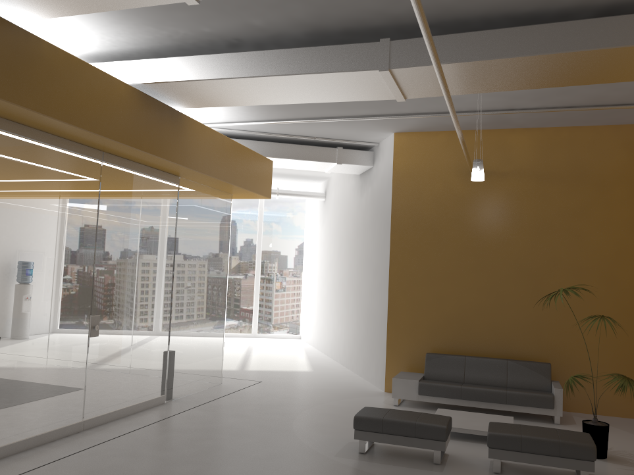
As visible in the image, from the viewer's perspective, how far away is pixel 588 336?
29.7 feet

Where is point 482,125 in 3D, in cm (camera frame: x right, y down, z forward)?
(271, -183, 959)

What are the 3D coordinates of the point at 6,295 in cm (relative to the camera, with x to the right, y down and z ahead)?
(-303, 56, 570)

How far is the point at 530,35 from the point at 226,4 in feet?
9.51

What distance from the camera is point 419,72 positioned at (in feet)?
19.4

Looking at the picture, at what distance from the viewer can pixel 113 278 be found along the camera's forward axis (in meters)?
7.23

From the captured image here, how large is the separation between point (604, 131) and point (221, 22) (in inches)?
251

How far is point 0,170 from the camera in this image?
5.59 metres

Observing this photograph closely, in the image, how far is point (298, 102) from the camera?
7.17m

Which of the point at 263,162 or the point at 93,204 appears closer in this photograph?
the point at 93,204

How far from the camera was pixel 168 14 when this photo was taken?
19.5 ft

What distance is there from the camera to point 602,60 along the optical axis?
5.52 metres

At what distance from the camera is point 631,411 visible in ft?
28.9

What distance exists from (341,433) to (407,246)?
3.85 metres

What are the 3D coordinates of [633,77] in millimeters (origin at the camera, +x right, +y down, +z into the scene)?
(3216, -1628, 5936)

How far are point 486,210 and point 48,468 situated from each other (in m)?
7.28

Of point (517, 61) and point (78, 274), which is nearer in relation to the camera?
point (517, 61)

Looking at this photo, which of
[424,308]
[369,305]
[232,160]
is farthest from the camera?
[369,305]

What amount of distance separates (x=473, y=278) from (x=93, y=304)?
19.4 ft

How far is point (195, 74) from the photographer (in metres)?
6.55

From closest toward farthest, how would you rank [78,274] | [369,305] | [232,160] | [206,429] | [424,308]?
[78,274]
[206,429]
[232,160]
[424,308]
[369,305]

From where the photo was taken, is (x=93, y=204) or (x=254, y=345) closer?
(x=93, y=204)

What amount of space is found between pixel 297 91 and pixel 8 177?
3.17 m
